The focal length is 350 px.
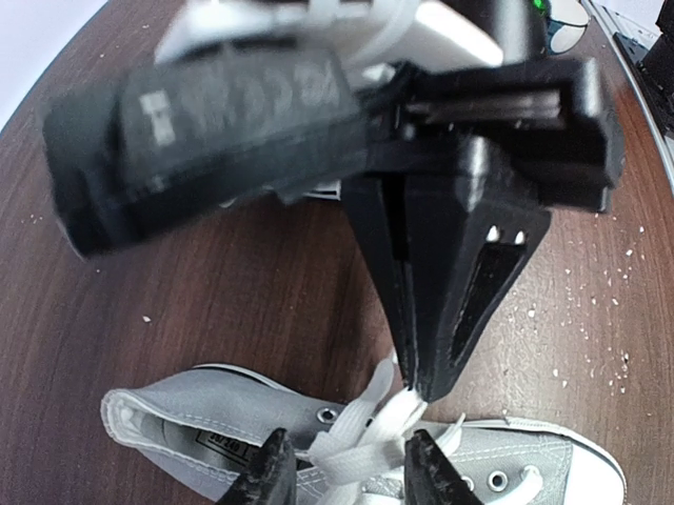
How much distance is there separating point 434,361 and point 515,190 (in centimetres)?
5.5

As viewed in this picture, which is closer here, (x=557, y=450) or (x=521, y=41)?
(x=521, y=41)

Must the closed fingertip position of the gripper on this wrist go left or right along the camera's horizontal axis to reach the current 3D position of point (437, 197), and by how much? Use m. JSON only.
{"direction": "right", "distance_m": 0.020}

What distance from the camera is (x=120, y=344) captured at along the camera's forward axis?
0.18 m

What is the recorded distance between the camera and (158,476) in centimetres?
15.5

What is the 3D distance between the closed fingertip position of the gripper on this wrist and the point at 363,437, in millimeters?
13

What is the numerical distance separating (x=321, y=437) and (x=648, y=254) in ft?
0.92

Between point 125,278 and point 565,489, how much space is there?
268 millimetres

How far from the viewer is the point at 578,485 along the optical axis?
120 millimetres

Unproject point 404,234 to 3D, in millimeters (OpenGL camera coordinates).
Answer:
(17, 9, -101)

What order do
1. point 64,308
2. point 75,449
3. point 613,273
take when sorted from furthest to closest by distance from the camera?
1. point 613,273
2. point 64,308
3. point 75,449

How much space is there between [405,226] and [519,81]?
0.168 feet

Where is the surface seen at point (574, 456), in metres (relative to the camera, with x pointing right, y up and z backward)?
(0.110, -0.093, -0.129)

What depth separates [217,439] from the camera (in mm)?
129

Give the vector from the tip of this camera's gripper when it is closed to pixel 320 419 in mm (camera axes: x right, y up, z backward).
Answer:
(-11, -9, -38)

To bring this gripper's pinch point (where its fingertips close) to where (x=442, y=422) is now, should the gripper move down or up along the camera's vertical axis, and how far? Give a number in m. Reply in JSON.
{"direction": "down", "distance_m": 0.032}

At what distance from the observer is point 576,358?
185mm

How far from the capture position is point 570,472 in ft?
0.40

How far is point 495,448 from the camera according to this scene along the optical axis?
132 millimetres

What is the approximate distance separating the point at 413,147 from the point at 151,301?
17.8 cm

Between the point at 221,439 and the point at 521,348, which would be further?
the point at 521,348

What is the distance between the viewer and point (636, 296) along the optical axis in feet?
0.66

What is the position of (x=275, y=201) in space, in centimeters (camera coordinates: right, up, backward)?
(-4.4, 3.9, -21.7)

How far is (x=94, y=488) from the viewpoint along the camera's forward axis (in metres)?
0.15

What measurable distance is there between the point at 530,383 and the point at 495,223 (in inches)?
5.67

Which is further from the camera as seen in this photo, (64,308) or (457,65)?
(64,308)

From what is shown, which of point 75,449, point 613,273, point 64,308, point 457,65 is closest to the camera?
point 457,65
